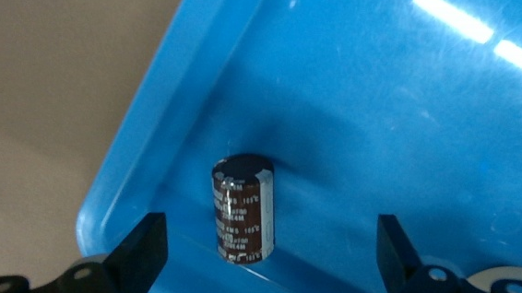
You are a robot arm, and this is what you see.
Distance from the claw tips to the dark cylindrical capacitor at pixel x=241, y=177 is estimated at 30 millimetres.
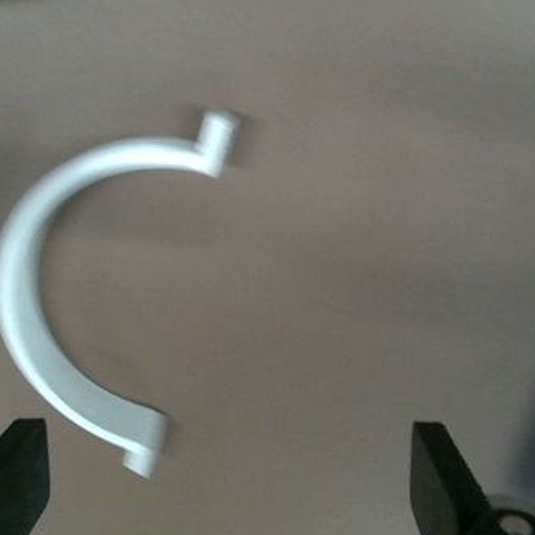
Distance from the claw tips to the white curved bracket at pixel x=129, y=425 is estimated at 182 millimetres.
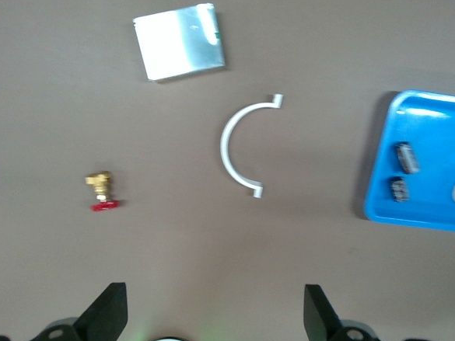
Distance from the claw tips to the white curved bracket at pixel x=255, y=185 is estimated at 435 millimetres.
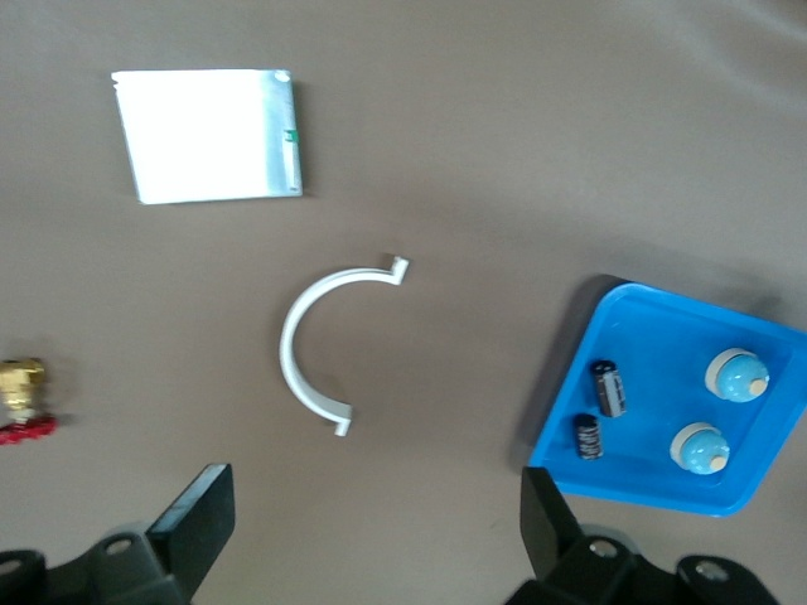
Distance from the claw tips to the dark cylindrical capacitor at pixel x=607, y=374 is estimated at 437 millimetres.
